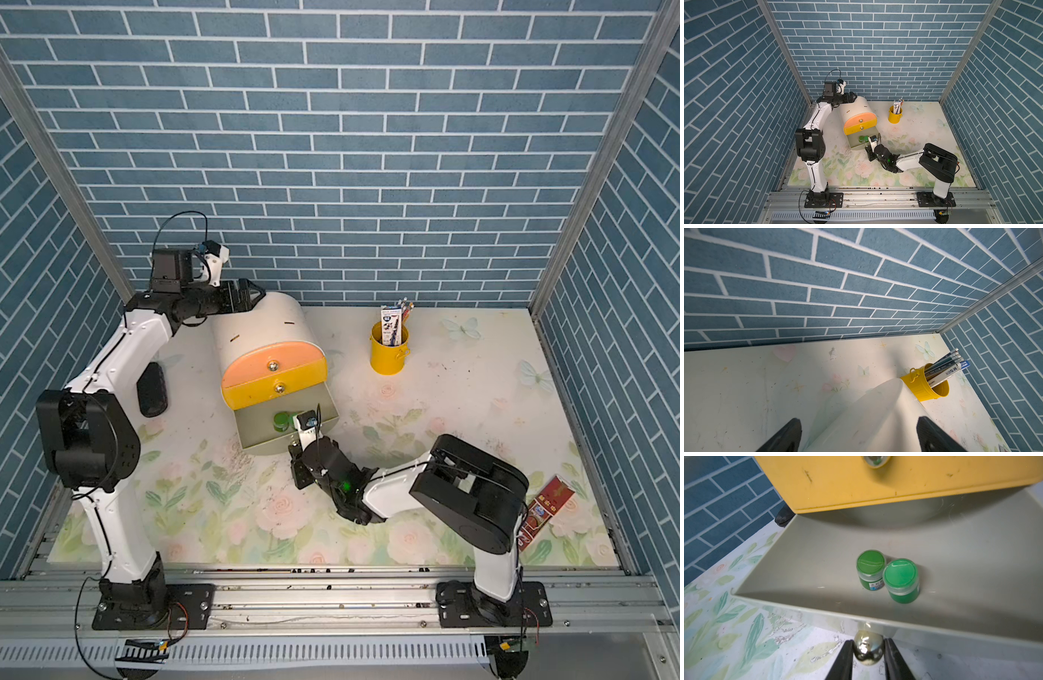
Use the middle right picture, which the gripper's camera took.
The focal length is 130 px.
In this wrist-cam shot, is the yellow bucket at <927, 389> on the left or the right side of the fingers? right
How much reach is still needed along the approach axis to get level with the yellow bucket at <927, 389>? 7.8 in
